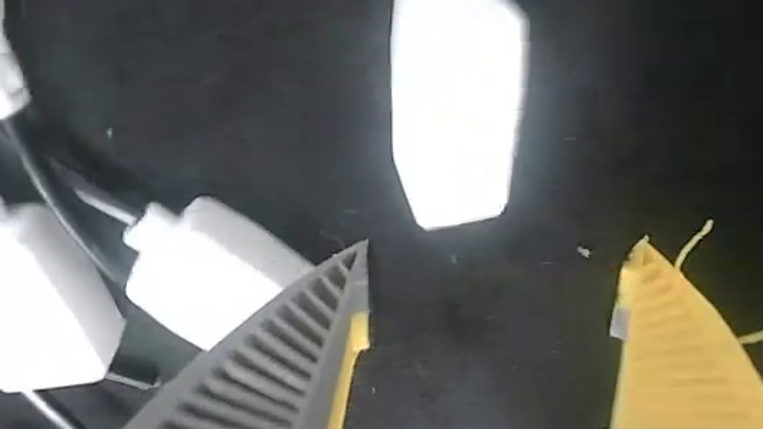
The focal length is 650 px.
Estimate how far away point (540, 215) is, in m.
0.181
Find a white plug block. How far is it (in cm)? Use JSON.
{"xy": [209, 267], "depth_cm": 15.9}
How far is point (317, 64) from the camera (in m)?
0.147
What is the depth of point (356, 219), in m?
0.175
